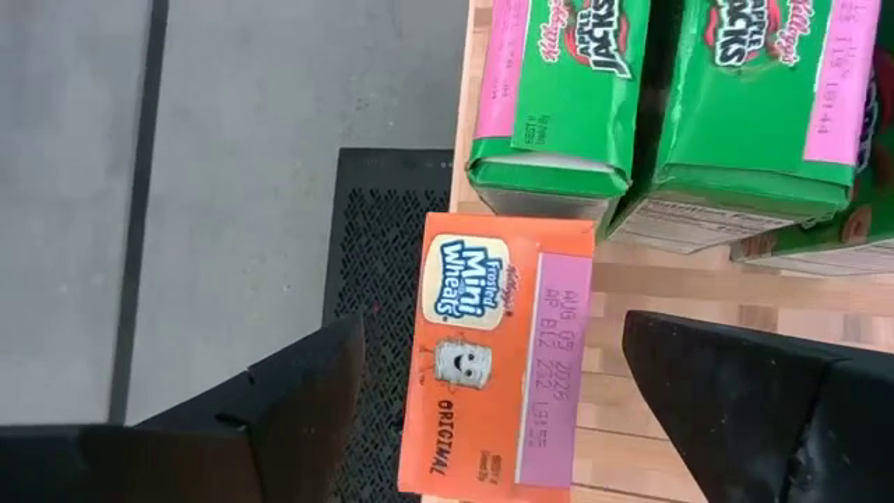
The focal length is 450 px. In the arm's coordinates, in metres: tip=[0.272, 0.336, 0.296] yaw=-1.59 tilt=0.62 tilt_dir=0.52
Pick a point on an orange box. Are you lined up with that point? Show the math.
Orange box: at (497, 370)
Spot straight below the gripper: (493, 334)
Offset right in the image ≈ 0.001 m
Offset up in the image ≈ -0.008 m
Image right, in the arm's axes = (cos(yaw), sin(yaw)) = (cos(-1.59), sin(-1.59)) = (-0.019, -1.000)
Image up, in the arm's axes = (-sin(yaw), cos(yaw)) = (1.000, -0.019)
Move = offset right × image right + offset up × image up = 0.001 × (-0.019, -1.000) + (-0.008) × (1.000, -0.019) = (-0.008, -0.001) m
Goal = tip + move = (0.272, 0.336) + (-0.008, -0.001) = (0.264, 0.335) m
Length of the move = √((-0.008)² + (-0.001)²) = 0.008 m
Lined up (within 0.02 m)? 0.008 < 0.02, so yes
